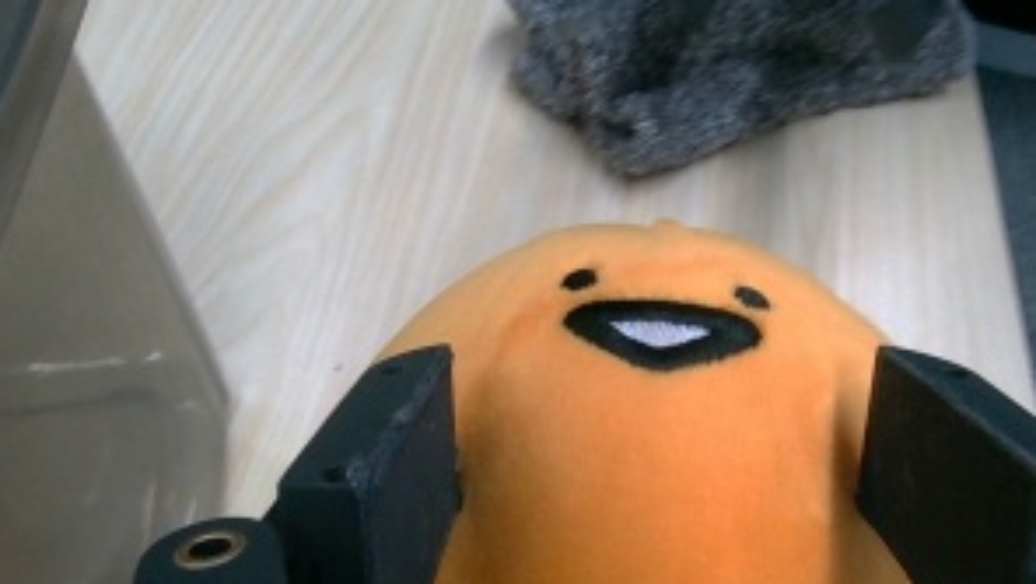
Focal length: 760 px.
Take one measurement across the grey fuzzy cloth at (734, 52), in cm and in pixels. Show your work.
True span ≈ 17.2 cm
Edges: (515, 59), (966, 45)
Span in pixels = √((966 - 515)² + (59 - 45)²) = 451 px
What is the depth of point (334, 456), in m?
0.07
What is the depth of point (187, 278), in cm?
23.8
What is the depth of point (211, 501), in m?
0.20
